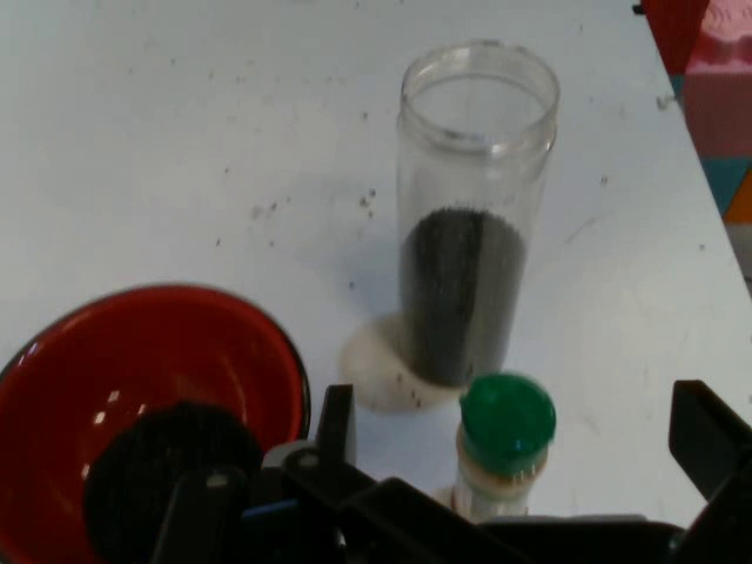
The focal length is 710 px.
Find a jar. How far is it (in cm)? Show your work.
Position in the image: (476, 122)
Edges: (398, 207), (534, 219)
Size in pixels = sqrt((534 - 398)^2 + (219 - 207)^2) = 137 px
Physical size: about 5.9 cm
Depth = focal length * physical size / size in pixels = 710 * 5.9 / 137 = 30.6 cm
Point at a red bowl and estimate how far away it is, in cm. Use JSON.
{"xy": [142, 349], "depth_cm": 38.7}
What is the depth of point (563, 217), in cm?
47.9
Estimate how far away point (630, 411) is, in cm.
38.9
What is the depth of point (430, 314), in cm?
35.1
